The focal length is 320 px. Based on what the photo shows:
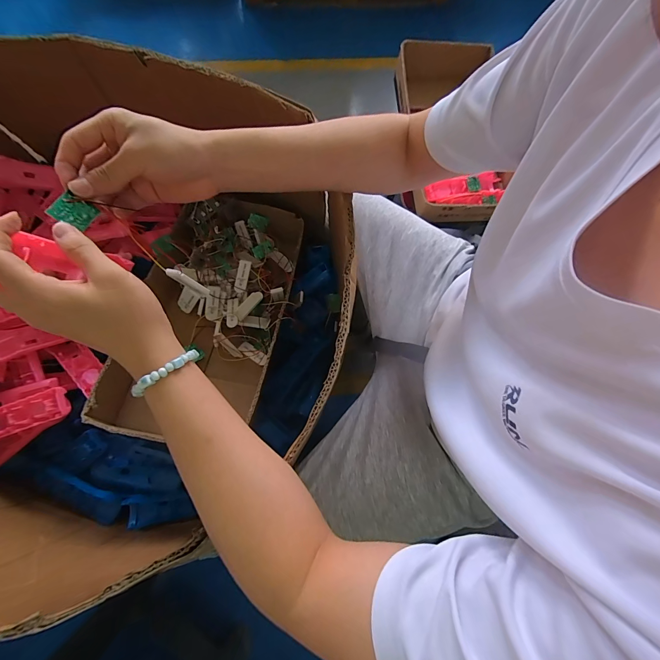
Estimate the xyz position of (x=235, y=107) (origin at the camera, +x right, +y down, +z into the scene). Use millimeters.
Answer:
(-133, -313, 456)

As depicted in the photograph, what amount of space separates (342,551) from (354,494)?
220 mm

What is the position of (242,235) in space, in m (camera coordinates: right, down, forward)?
(-0.163, -0.176, 0.601)

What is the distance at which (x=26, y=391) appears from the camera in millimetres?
476

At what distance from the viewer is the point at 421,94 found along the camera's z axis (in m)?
0.804

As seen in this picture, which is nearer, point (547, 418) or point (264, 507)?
point (547, 418)

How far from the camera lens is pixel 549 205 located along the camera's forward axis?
0.216 meters

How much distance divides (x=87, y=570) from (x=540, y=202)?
0.556 meters

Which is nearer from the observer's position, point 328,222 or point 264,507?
point 264,507

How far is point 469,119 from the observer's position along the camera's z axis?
278 mm

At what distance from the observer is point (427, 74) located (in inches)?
30.15

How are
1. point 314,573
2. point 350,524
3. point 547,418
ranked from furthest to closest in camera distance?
1. point 350,524
2. point 314,573
3. point 547,418

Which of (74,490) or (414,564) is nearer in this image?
(414,564)

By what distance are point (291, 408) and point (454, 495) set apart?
27.1 centimetres

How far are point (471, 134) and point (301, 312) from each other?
0.386m

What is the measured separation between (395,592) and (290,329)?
0.437 metres

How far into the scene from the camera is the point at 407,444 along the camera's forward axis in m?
0.448

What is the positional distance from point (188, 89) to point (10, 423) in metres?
0.538

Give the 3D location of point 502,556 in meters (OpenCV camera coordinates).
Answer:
(0.098, 0.129, 0.184)

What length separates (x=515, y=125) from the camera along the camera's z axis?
10.01 inches

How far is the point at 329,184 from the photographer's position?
0.347 metres

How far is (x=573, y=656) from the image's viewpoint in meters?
0.124

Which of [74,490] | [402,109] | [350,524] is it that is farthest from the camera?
[402,109]
